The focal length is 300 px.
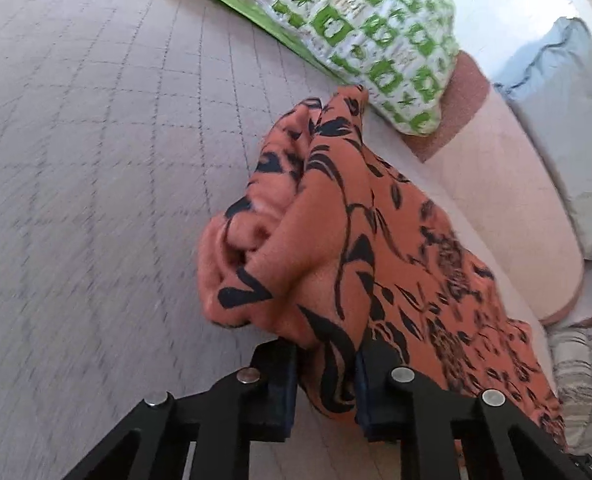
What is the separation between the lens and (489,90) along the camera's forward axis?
44.2cm

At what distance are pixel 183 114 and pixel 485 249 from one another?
0.554m

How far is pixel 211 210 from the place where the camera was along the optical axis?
0.164m

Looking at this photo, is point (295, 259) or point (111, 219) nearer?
point (295, 259)

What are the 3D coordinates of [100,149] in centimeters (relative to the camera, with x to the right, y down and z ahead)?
(-10.7, -4.9, 13.3)

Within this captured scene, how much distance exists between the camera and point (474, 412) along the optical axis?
0.193 feet

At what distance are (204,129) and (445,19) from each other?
0.397m

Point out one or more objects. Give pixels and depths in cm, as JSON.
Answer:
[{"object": "pale quilted bed", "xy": [77, 139], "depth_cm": 12.6}]

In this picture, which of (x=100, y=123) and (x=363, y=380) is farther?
(x=100, y=123)

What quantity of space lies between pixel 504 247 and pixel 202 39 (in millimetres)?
639

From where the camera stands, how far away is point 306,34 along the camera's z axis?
28.5 cm

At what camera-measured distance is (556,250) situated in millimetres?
520

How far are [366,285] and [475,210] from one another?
0.523 m

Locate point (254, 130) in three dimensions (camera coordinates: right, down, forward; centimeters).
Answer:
(-3.3, -8.4, 22.0)

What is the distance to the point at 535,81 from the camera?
0.434 m

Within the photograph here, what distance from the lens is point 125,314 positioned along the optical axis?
11.1 centimetres

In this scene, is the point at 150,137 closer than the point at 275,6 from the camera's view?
Yes

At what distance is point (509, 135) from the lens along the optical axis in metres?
0.446
